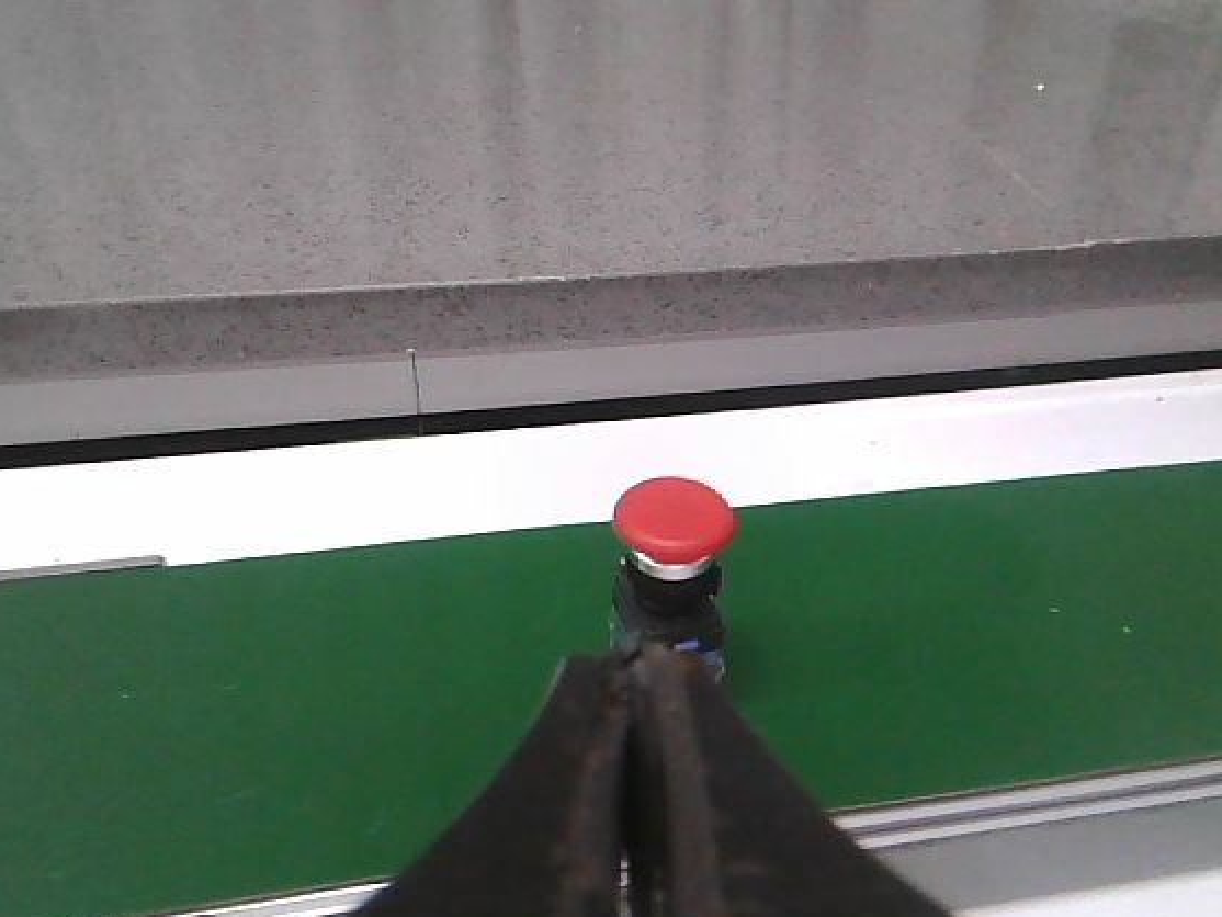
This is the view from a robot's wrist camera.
The distance between the camera and the red button at column 674, row 521 comes out to 13in.
